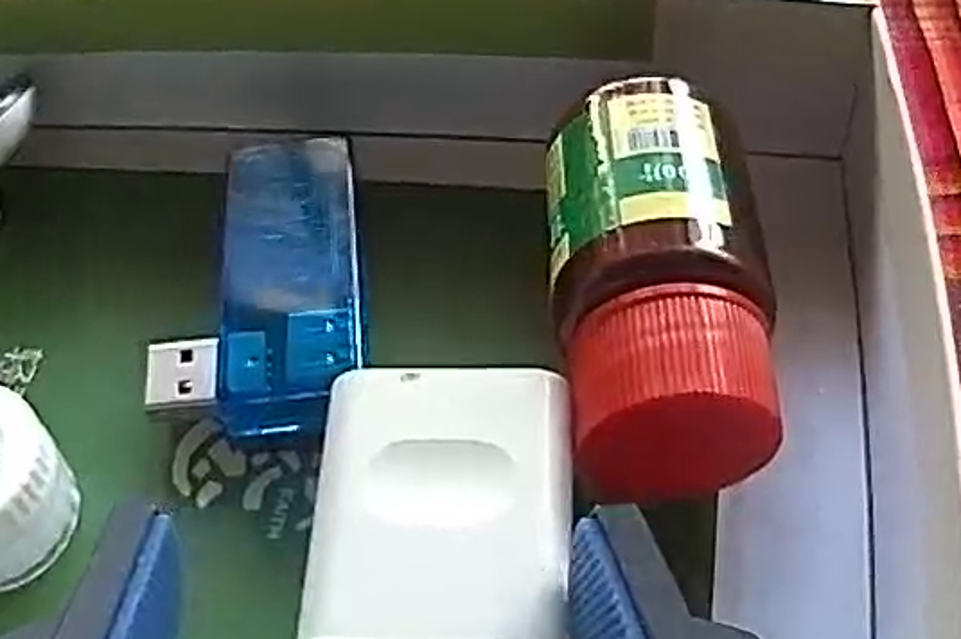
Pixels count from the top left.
The estimated width of the jar is 29 millimetres.
The white charger at column 437, row 578 and the jar at column 656, row 246 are 51 millimetres apart.
